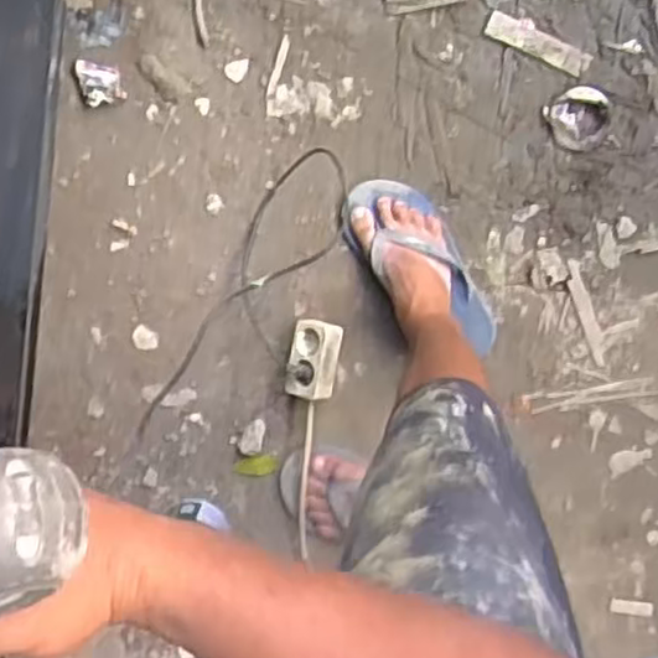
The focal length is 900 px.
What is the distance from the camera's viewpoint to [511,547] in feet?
2.091

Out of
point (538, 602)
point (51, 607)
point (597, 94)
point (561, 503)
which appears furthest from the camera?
point (561, 503)

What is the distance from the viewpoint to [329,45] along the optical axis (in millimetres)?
1202

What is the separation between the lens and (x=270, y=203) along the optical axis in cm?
124.2

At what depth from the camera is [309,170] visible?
48.03 inches

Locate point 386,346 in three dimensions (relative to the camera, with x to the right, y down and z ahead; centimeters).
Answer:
(8.0, 2.4, 125.9)

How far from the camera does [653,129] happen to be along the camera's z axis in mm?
1212

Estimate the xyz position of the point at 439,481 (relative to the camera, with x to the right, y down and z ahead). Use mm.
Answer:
(84, 115, 689)

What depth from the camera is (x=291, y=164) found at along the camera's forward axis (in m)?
1.229

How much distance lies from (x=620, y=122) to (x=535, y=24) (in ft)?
0.587

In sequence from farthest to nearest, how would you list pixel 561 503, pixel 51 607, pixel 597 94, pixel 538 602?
pixel 561 503, pixel 597 94, pixel 538 602, pixel 51 607

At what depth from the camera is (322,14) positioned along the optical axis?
1190mm

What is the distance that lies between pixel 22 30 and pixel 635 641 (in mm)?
1192

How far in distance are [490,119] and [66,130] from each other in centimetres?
58.5

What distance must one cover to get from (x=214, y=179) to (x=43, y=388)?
387 millimetres

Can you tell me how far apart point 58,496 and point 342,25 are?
0.976m

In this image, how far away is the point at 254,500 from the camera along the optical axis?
130.5 cm

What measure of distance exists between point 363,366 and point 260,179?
11.82 inches

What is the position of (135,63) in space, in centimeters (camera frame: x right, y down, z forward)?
(-26.5, -36.3, 121.3)

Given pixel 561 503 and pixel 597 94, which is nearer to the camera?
pixel 597 94

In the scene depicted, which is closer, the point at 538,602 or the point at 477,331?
the point at 538,602

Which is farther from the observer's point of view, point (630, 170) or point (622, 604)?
point (622, 604)

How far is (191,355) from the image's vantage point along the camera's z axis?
4.250ft
